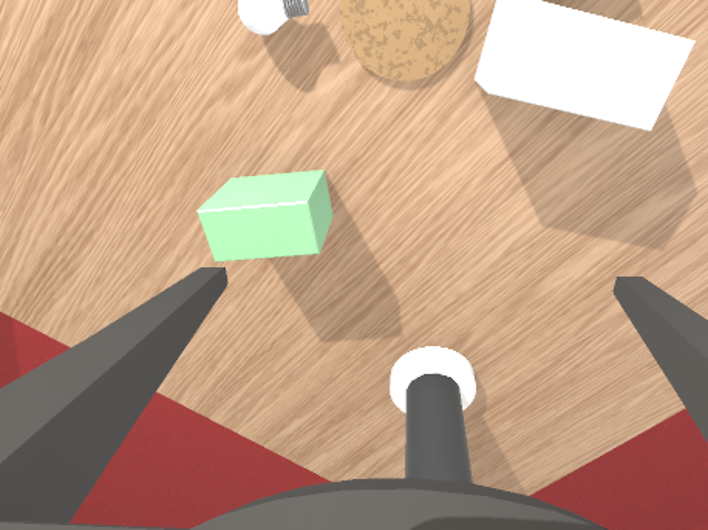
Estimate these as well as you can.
* **lateral correction for the coaster at (404, 6):** left
* **the block at (268, 217) fingertip range (inches):** 8
* **gripper lateral delta to the box at (580, 62) (inches; use signs: + is right):** 4
* **claw alignment to the bulb at (269, 10) (inches; positive means right and up):** -4, 3
